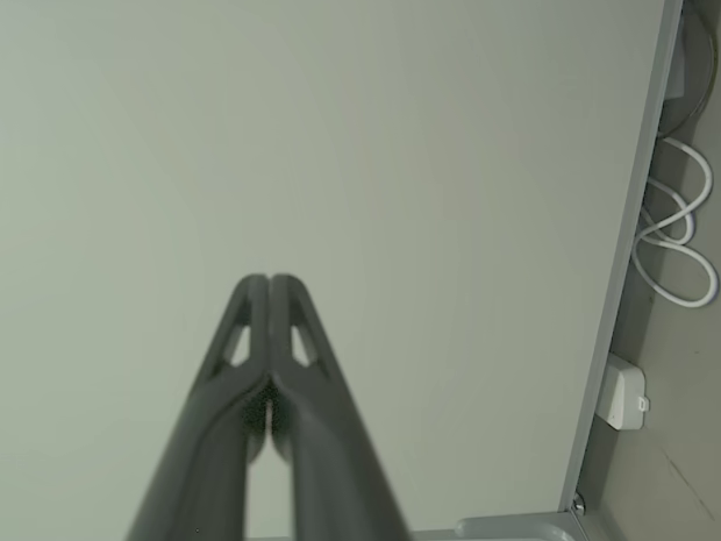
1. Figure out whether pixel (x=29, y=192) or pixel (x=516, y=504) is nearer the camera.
pixel (x=29, y=192)
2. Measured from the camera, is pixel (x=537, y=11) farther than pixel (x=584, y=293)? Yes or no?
No
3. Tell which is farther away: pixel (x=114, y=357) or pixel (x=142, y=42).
pixel (x=114, y=357)
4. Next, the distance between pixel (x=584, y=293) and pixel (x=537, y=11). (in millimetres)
359
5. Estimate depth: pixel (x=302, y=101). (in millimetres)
613
